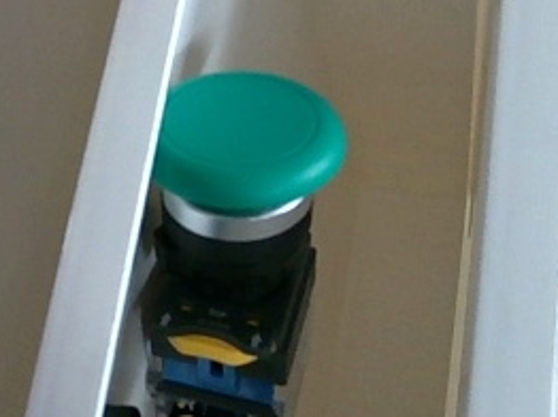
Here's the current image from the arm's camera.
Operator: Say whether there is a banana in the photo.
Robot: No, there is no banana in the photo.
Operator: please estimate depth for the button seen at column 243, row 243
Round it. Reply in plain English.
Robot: Somewhere near 15 centimeters.
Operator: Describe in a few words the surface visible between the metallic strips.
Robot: A plain brown or tan surface.
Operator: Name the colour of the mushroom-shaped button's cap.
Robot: The cap is green.
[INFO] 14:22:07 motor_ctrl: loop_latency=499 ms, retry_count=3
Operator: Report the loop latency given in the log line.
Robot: The loop latency is 499 ms.
